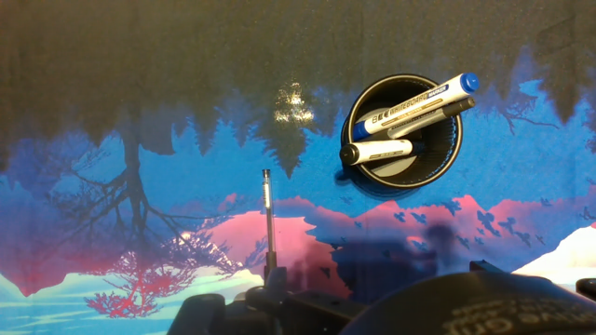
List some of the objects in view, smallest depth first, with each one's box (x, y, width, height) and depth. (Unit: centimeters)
- black whiteboard marker: [340, 140, 83, 26]; 29.8 cm
- blue whiteboard marker: [353, 73, 127, 68]; 29.8 cm
- black whiteboard marker: [387, 97, 88, 42]; 34.2 cm
- black pen holder cup: [341, 74, 122, 121]; 36.2 cm

